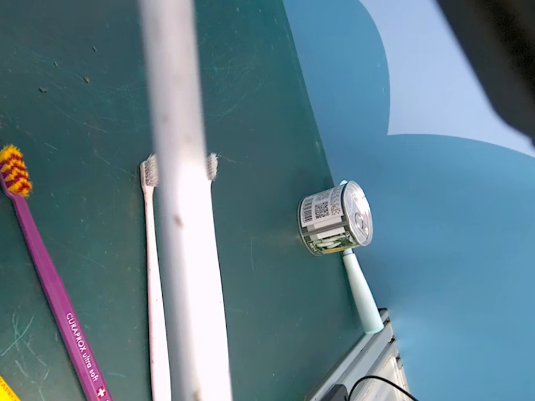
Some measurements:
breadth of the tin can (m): 0.088
